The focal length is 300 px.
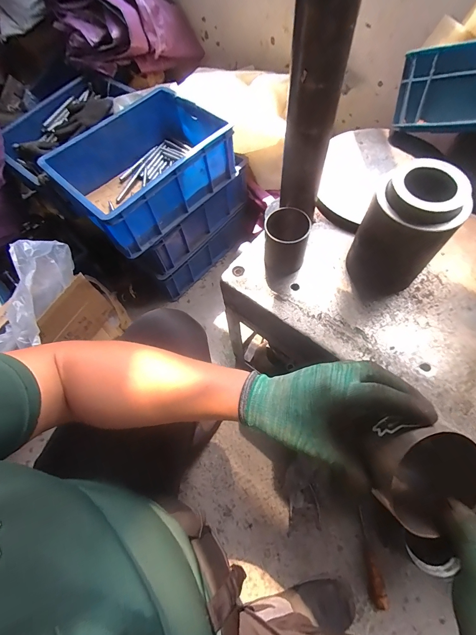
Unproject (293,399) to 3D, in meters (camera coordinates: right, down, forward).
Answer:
(0.055, 0.081, 0.301)

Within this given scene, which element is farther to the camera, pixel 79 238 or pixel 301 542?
pixel 79 238

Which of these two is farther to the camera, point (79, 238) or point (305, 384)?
point (79, 238)

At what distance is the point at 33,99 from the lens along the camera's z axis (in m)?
1.116

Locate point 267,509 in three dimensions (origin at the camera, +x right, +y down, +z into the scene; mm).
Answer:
(73, 479, 755)

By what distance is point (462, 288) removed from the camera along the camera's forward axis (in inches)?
19.22

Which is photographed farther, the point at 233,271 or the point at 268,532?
the point at 268,532

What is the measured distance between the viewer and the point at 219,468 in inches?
31.39

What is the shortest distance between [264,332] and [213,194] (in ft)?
1.506

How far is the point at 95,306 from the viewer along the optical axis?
80.3 centimetres

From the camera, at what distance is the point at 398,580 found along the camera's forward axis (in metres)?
0.698

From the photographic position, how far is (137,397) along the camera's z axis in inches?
13.88

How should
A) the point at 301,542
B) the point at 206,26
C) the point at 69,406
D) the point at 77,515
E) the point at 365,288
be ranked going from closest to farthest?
the point at 77,515, the point at 69,406, the point at 365,288, the point at 301,542, the point at 206,26

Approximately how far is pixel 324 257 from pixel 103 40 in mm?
963

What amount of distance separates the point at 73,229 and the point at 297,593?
1.247m

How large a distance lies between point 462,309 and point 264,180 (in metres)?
0.657

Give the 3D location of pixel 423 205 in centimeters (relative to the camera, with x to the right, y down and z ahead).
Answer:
(22.0, -13.2, 36.0)

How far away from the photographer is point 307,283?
1.699 feet

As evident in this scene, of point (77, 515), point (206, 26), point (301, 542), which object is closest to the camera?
point (77, 515)

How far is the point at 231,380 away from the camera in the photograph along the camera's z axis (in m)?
0.343

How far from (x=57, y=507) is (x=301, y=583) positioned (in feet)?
2.166

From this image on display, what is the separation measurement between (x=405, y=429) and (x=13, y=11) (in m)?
1.653

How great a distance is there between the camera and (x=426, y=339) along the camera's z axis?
1.500 ft
